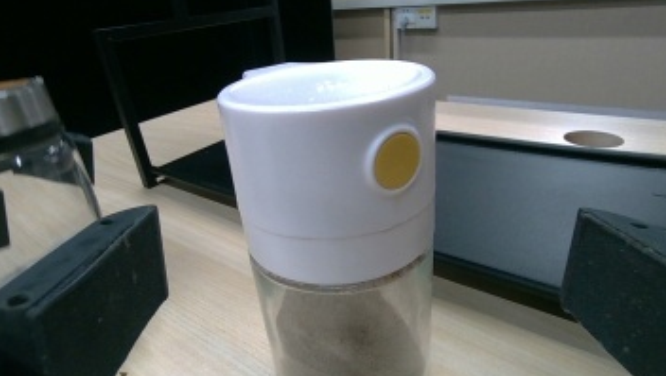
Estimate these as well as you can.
Find a shaker. Give the pixel, then the depth in centimetres.
Answer:
[349, 342], 12.5 centimeters
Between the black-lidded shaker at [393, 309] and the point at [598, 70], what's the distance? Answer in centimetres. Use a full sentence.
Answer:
I don't see any black-lidded shaker in this image.
What is the distance between the camera and the point at [220, 199]? Answer in centimetres. Use a full sentence.
Answer:
From where the picture was taken, the point at [220, 199] is about 34.3 centimeters away.
Distance of the point at [483, 155] from the lens? Answer in centimetres. Use a full sentence.
Answer:
The estimated depth of the point at [483, 155] from the camera is 35.8 centimeters.
